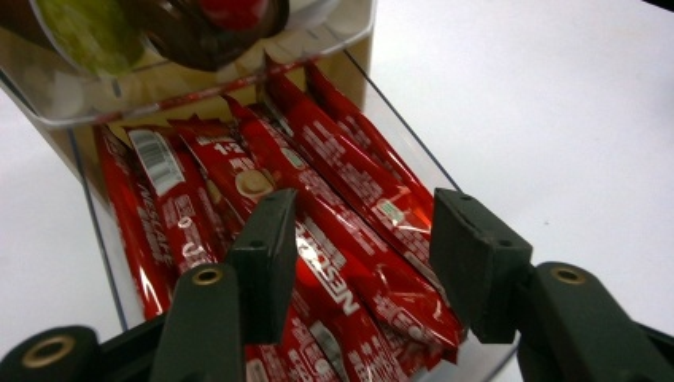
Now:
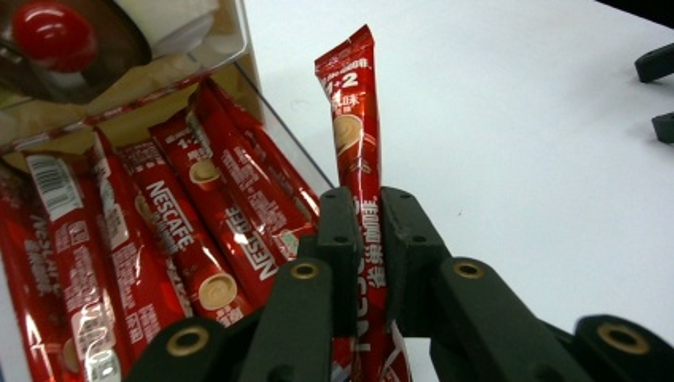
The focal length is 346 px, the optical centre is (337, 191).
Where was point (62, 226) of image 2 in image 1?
[168, 201]
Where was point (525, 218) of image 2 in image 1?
[617, 234]
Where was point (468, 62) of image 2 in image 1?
[543, 69]
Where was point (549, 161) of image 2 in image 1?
[639, 176]
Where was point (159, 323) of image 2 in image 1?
hidden
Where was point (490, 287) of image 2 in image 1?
on the gripper
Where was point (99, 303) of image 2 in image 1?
hidden
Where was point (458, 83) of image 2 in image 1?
[534, 89]
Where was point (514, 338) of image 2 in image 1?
on the gripper
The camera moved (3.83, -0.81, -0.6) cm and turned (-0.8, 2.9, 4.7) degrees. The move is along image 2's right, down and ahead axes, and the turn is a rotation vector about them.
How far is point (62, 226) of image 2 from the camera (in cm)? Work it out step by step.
Same point in image 1: (168, 201)
Lens distortion: small
Without the rotation = (168, 201) rotated by (0.8, -2.9, -4.7) degrees = (147, 211)
Parallax in x = 147 - 62 = 85 px
Pixels from centre = 147 - 337 = -190 px
Depth = (focal length * move right - pixels from centre * move ahead) / parallax = (346 * 3.83 - (-190) * (-0.6)) / 85 = (1325.18 - 114) / 85 = 1211.18 / 85 = 14.2 cm
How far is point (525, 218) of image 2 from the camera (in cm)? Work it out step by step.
Same point in image 1: (617, 234)
Lens distortion: small
Without the rotation = (617, 234) rotated by (0.8, -2.9, -4.7) degrees = (591, 206)
Parallax in x = 591 - 525 = 66 px
Pixels from centre = 591 - 337 = 254 px
Depth = (focal length * move right - pixels from centre * move ahead) / parallax = (346 * 3.83 - 254 * (-0.6)) / 66 = (1325.18 - (-152.4)) / 66 = 1477.58 / 66 = 22.4 cm
